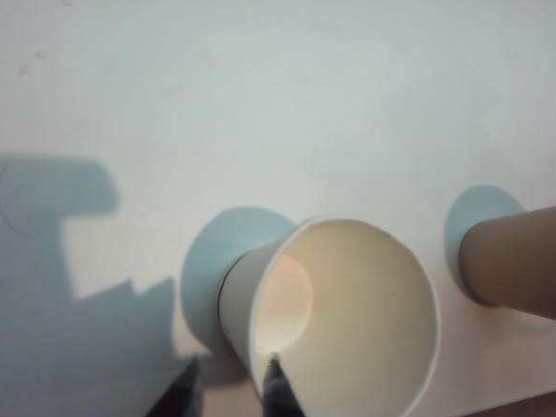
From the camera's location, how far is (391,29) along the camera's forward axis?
10.48 inches

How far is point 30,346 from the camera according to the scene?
182 mm

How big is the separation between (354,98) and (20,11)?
0.570ft

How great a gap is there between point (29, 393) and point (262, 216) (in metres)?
0.129

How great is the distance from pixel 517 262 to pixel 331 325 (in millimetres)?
103

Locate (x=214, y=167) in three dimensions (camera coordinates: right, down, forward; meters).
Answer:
(-0.032, -0.021, 0.217)

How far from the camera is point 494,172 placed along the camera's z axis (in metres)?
0.287

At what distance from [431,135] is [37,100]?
21.9 centimetres

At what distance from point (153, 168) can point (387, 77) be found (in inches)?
5.98

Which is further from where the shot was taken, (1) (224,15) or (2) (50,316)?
(1) (224,15)

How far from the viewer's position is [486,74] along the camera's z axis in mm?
293

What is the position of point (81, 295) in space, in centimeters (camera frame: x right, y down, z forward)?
(-8.7, 3.9, 19.0)

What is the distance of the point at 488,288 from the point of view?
24.9 cm

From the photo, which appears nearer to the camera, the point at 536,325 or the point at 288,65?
the point at 288,65

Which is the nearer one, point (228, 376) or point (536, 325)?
point (228, 376)

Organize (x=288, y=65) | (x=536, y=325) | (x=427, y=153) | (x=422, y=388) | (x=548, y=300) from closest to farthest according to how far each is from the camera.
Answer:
(x=422, y=388) → (x=548, y=300) → (x=288, y=65) → (x=427, y=153) → (x=536, y=325)

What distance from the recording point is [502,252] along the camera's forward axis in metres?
0.233

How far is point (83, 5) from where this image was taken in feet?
0.659

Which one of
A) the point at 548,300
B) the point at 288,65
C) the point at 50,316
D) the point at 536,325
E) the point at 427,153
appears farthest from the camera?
the point at 536,325

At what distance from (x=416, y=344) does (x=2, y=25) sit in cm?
21.8

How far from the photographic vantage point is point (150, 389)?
19.8cm

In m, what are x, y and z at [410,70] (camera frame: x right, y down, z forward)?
(0.083, -0.087, 0.269)

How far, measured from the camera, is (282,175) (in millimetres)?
231
